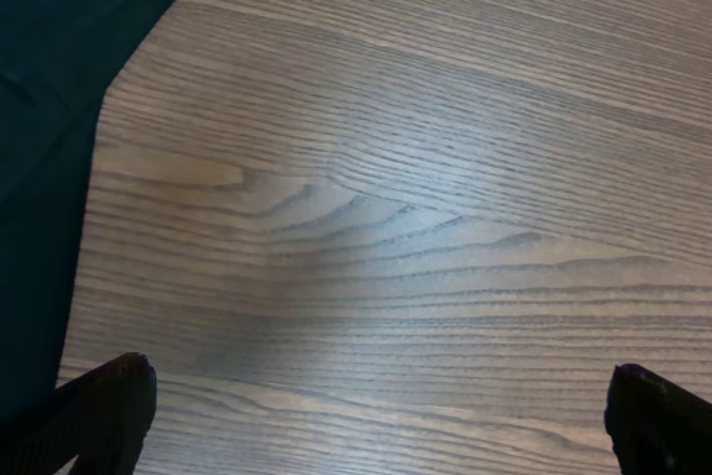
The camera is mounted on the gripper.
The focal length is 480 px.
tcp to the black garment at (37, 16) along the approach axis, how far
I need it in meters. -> 0.195 meters
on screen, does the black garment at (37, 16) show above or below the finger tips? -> above
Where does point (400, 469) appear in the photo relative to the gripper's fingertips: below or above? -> below
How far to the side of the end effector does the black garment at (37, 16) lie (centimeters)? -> left 18.2 centimeters
